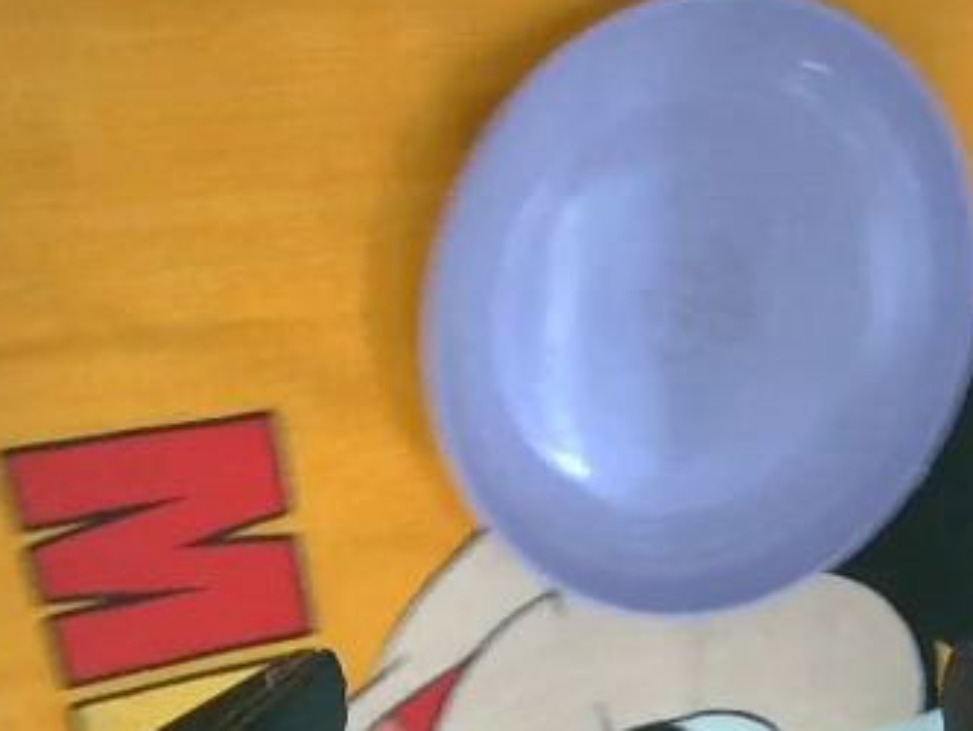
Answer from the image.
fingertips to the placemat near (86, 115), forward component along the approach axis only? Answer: Something like 18.4 centimeters.
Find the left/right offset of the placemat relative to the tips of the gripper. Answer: For the placemat: 14.3 centimeters to the left.
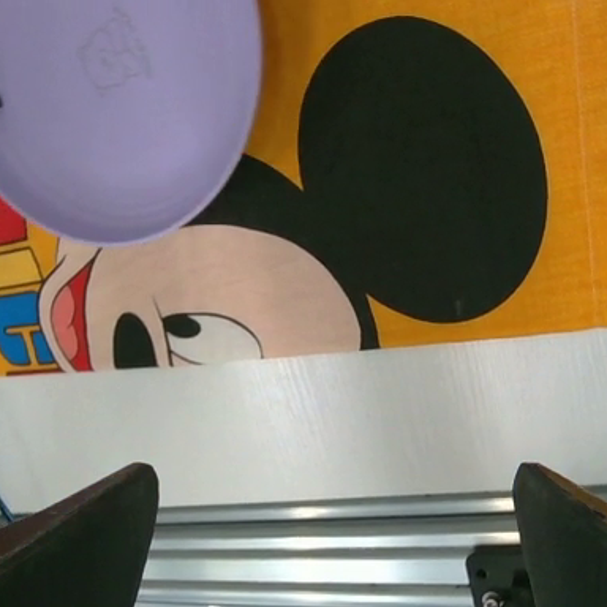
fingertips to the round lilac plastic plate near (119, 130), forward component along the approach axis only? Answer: Something like 27.1 centimeters.
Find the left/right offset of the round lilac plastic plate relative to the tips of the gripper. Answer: For the round lilac plastic plate: 13.3 centimeters to the left.
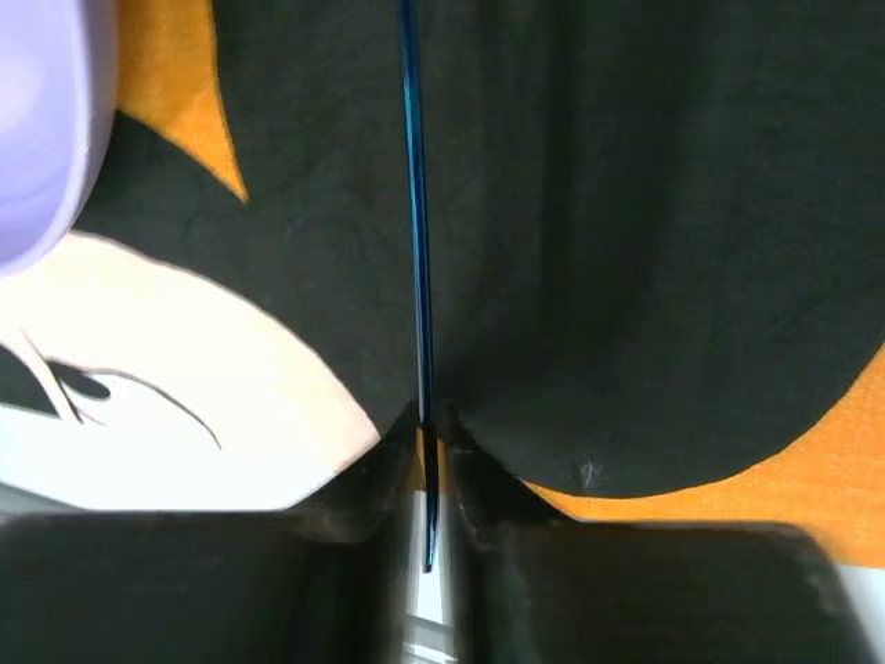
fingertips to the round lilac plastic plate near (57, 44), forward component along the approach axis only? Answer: Something like 4.4 centimeters.
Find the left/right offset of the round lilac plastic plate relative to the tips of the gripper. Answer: For the round lilac plastic plate: 8.0 centimeters to the left.
